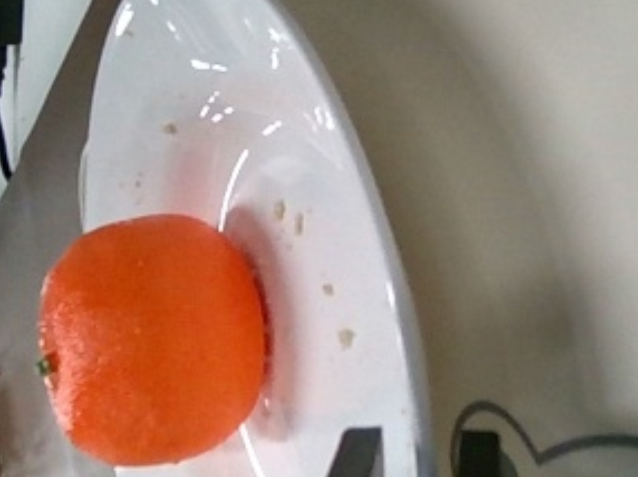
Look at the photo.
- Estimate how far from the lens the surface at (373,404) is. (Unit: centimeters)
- I'd say 22.4 centimeters.
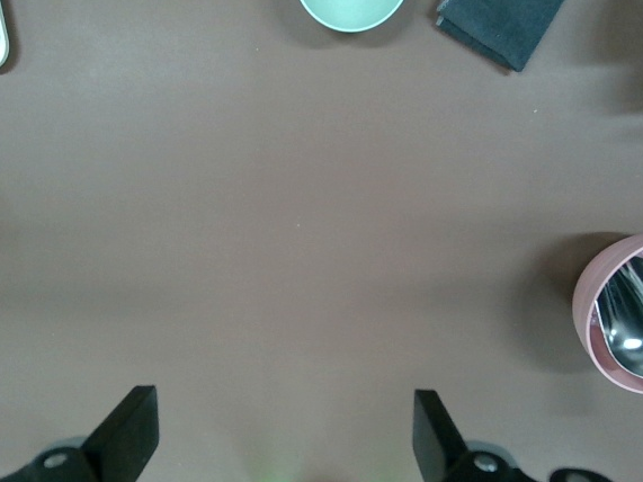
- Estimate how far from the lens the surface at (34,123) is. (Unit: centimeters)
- I'd say 51.9 centimeters.
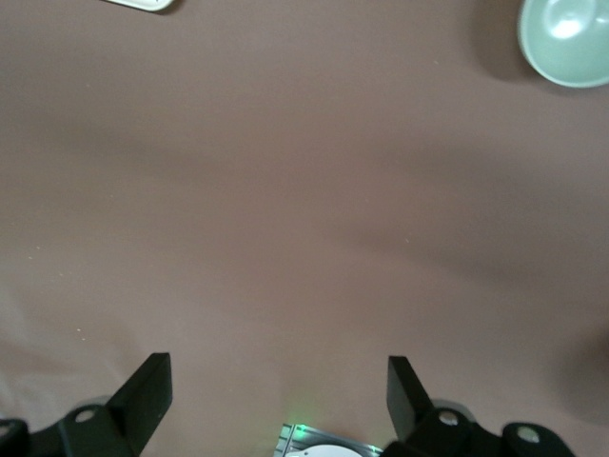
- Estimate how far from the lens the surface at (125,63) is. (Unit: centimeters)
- I'd say 42.8 centimeters.
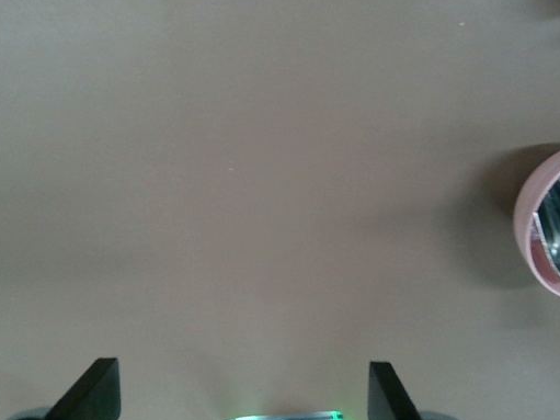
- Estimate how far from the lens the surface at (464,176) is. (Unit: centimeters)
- I'd say 53.6 centimeters.
